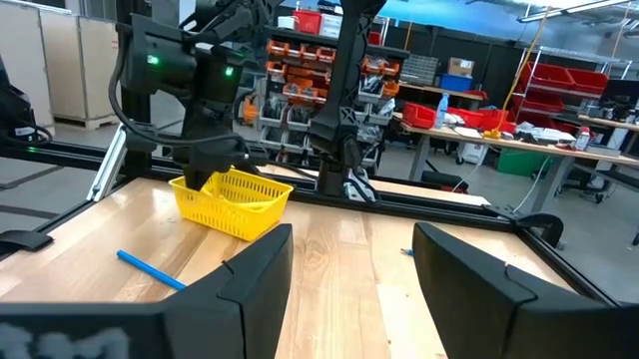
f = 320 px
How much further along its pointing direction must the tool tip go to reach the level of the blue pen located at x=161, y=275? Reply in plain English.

The axial distance from the jaws to the blue pen located at x=161, y=275 is 7.7 inches.

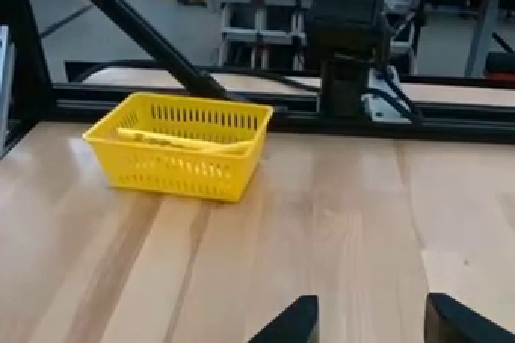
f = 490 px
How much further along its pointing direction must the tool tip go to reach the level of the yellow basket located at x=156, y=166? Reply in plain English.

The axial distance from the jaws to the yellow basket located at x=156, y=166 is 13.3 inches.

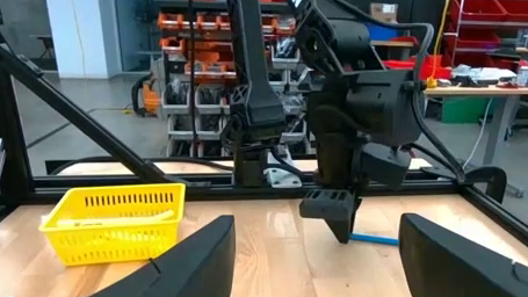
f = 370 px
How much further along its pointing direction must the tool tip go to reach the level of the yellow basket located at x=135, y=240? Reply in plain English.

The axial distance from the jaws to the yellow basket located at x=135, y=240 is 11.0 inches.

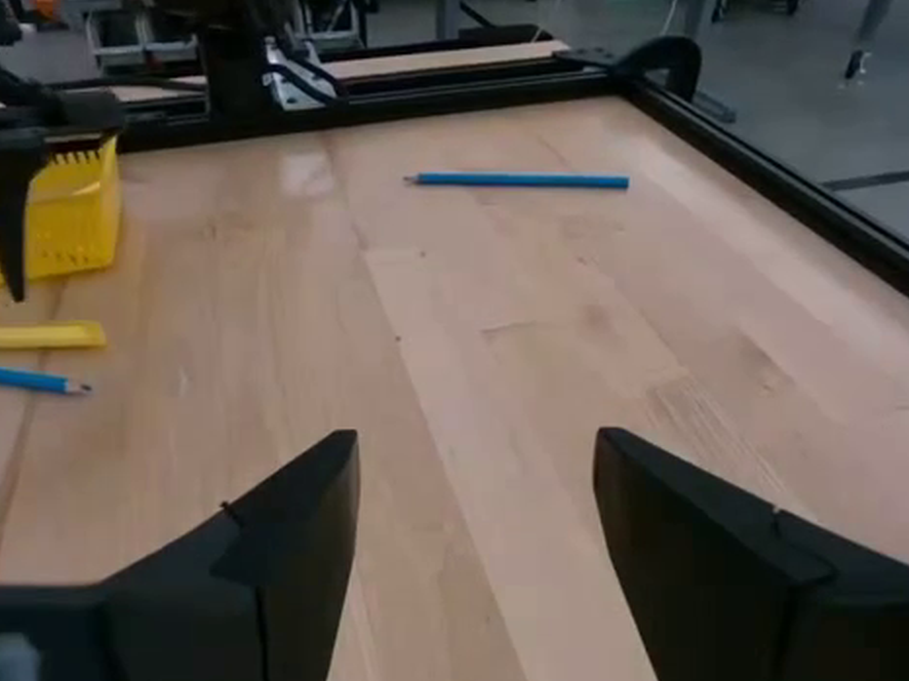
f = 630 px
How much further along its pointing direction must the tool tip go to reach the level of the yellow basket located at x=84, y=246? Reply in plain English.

The axial distance from the jaws to the yellow basket located at x=84, y=246 is 11.4 inches.

